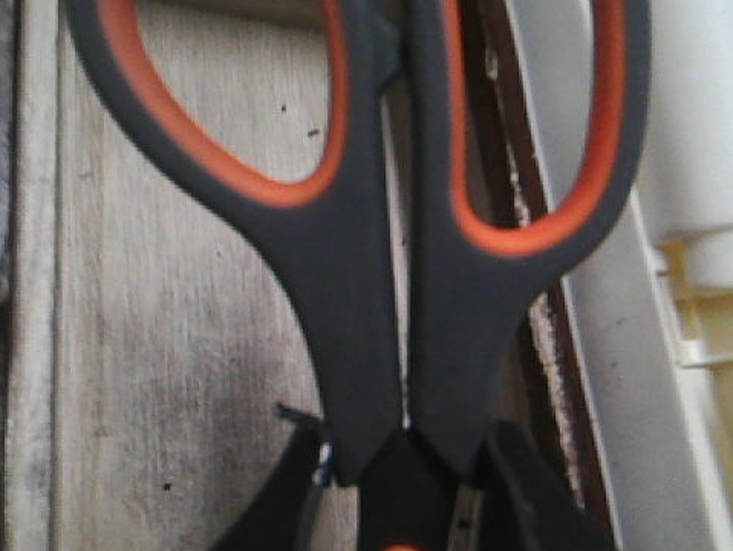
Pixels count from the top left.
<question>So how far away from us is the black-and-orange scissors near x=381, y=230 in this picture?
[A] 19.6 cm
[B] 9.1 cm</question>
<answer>B</answer>
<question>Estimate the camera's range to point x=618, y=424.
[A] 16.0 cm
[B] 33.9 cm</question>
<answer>A</answer>
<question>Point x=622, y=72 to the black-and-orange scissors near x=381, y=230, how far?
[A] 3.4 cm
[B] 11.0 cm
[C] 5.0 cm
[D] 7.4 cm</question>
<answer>A</answer>
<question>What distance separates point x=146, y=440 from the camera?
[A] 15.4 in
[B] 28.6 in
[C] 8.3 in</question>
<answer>C</answer>
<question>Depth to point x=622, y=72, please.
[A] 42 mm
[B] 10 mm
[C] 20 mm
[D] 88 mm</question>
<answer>D</answer>
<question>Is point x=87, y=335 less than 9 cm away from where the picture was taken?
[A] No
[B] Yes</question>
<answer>A</answer>
